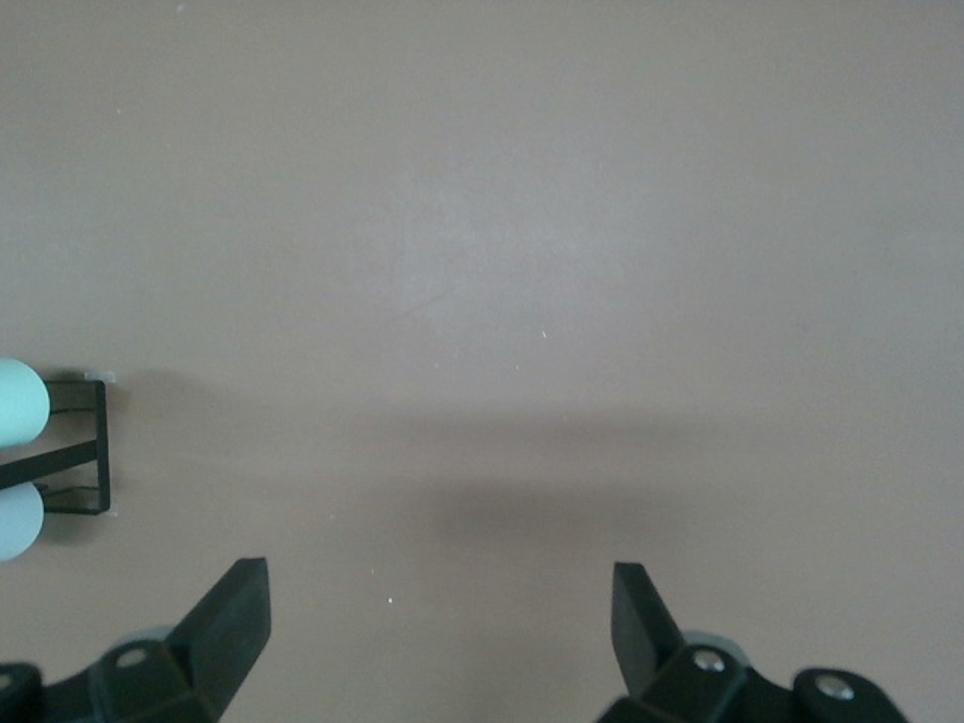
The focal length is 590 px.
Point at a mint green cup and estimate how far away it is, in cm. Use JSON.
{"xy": [18, 401], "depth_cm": 46.8}
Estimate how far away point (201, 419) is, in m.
0.57
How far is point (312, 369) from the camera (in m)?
0.56
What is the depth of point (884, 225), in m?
0.52
